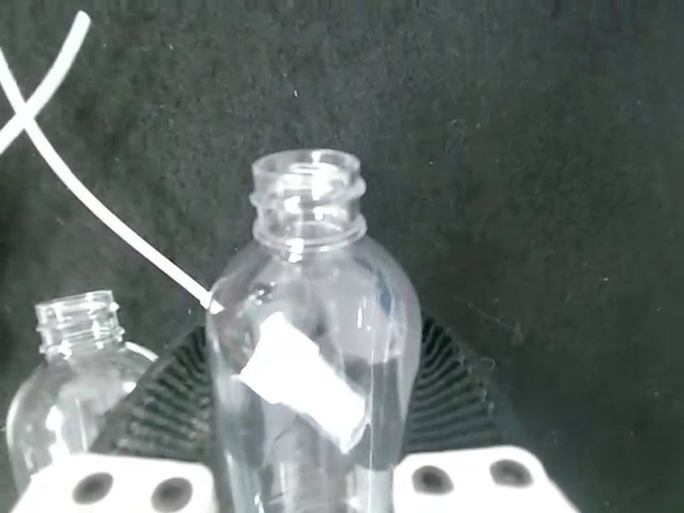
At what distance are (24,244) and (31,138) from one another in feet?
0.104

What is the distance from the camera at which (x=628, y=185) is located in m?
0.148

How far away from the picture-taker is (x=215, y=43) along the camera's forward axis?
143 mm

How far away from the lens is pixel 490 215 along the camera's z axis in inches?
5.85

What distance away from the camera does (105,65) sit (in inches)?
5.64

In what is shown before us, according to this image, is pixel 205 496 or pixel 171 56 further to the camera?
pixel 171 56

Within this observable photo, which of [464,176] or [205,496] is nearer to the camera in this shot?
[205,496]

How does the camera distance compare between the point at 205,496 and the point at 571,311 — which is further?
the point at 571,311

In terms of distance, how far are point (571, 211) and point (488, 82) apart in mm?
46

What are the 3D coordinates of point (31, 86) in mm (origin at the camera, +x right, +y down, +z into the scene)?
(-90, -48, 143)

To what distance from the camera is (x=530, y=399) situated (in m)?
0.154

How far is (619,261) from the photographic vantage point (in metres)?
0.150

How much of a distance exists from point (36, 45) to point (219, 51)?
0.176 ft

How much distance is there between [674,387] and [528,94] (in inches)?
4.04

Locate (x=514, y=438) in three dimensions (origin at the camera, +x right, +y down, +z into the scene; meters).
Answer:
(0.032, 0.034, 0.087)

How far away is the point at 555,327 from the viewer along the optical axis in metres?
0.152

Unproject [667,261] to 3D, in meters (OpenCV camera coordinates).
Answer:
(0.102, 0.003, 0.150)

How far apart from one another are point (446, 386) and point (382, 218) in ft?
0.206

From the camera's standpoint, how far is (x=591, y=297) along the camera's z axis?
15.1cm

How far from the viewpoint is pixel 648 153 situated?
14.7 cm

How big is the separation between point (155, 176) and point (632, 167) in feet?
0.471
